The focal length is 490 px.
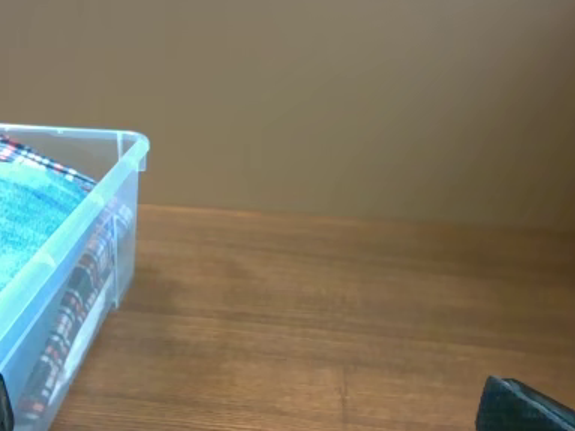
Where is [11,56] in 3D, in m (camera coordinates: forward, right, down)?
(0.540, -0.318, -0.183)

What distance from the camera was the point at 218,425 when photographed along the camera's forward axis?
315mm

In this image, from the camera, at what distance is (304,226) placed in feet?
1.946

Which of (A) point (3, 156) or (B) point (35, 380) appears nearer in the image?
(B) point (35, 380)

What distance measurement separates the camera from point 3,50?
0.537 meters

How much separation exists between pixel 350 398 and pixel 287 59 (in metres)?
0.367

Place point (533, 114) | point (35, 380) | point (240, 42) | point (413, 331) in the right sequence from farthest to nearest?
point (533, 114) > point (240, 42) > point (413, 331) > point (35, 380)

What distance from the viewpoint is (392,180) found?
2.021 ft

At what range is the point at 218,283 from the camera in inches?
18.41

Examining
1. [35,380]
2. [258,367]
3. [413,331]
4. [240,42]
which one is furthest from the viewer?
[240,42]

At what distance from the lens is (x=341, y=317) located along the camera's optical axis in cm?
43.5

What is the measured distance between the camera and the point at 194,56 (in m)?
0.544

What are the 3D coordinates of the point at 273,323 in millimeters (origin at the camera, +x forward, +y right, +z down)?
(417, -12, 93)

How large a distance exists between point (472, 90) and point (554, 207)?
0.640ft

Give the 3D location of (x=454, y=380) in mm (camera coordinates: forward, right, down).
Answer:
(375, 126, 125)

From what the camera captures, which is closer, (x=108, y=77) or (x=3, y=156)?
(x=3, y=156)

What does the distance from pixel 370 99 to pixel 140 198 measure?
0.309 metres

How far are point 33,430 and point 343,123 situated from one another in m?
0.442

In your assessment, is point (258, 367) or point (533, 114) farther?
point (533, 114)

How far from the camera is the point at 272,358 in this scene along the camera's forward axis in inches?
14.96

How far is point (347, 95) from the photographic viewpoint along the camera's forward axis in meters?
0.567

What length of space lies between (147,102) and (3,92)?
6.85 inches

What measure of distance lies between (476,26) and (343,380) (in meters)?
0.400
